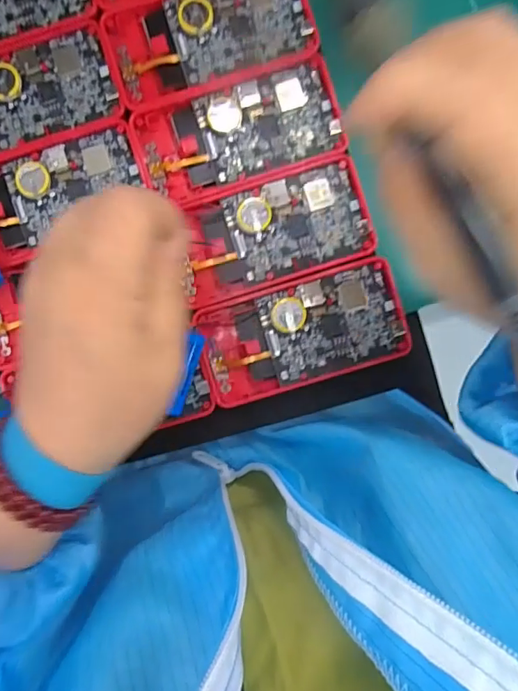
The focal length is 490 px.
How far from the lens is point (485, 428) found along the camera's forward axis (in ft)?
0.88

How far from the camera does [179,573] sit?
22.5 centimetres

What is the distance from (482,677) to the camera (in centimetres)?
14.8

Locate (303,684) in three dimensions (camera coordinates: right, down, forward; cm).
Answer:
(1.7, 13.0, 18.4)

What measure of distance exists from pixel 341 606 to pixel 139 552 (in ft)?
0.36

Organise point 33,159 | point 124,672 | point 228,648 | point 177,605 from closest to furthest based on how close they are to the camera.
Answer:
1. point 228,648
2. point 124,672
3. point 177,605
4. point 33,159

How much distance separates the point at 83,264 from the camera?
0.17 m

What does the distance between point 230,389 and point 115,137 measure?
169mm

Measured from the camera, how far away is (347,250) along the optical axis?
11.85 inches

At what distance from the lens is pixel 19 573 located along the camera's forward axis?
0.21 m

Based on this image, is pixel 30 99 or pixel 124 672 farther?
pixel 30 99

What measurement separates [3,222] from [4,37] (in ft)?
0.37

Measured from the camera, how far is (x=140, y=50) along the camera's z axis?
0.996 ft

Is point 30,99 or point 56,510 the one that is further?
point 30,99

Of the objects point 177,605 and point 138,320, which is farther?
point 177,605

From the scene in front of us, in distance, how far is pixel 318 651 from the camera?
191 mm

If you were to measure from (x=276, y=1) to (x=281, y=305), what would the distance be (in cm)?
18.3

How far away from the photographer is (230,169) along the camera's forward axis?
0.983 ft

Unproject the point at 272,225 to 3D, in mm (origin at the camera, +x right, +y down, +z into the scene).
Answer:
(8, -73, 299)

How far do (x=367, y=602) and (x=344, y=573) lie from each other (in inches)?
0.50

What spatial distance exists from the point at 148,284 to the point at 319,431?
5.73 inches

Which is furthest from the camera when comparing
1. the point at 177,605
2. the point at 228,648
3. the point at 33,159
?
the point at 33,159

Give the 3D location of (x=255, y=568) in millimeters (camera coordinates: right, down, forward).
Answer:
(-2, 106, 229)
